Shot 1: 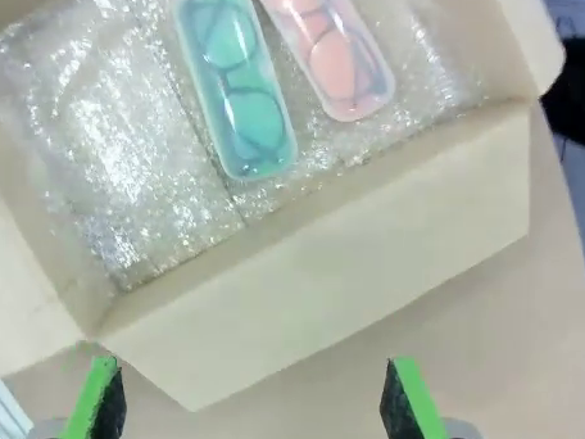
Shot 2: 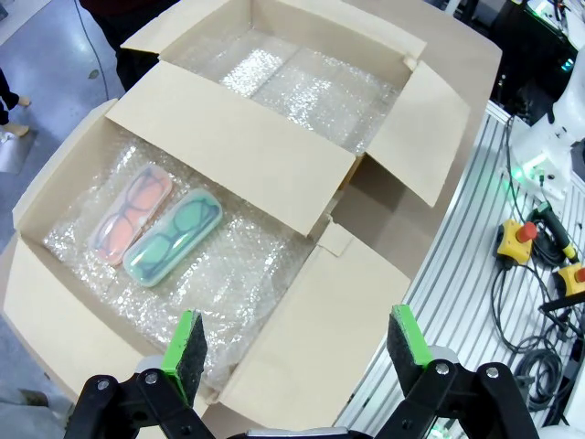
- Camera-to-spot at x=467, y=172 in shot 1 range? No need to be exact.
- 32 centimeters
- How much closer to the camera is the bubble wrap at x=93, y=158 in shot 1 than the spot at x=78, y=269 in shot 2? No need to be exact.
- 7 centimeters
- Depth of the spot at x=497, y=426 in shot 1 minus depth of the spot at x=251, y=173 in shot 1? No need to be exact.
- 9 centimeters
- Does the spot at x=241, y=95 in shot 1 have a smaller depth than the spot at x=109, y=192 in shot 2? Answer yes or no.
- yes
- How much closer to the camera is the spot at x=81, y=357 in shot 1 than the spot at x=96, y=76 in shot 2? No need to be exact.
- 124 centimeters
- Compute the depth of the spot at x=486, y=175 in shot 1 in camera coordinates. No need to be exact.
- 32 centimeters
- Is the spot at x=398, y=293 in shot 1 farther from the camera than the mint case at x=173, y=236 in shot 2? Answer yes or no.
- no
